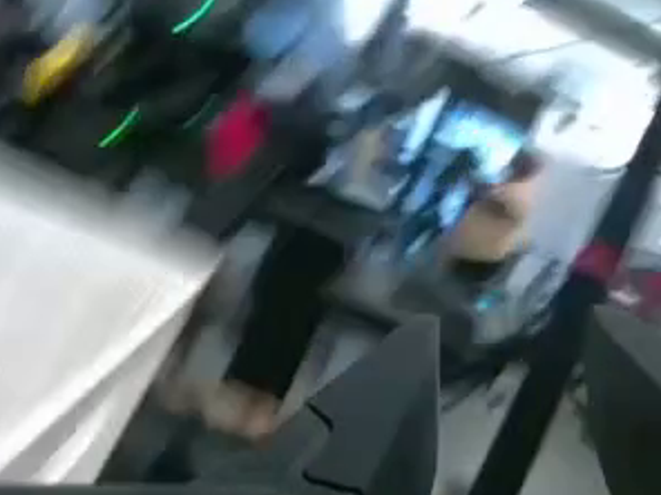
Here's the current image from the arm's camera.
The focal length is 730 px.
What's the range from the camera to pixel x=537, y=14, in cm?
It's roughly 403.1 cm from the lens.

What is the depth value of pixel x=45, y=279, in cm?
The camera is 38.5 cm from pixel x=45, y=279.

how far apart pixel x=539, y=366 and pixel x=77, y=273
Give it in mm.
I get 428 mm.

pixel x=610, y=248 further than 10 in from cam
yep

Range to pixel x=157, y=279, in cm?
Close to 38.3 cm.

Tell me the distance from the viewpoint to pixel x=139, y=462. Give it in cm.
It's roughly 53.9 cm from the lens.

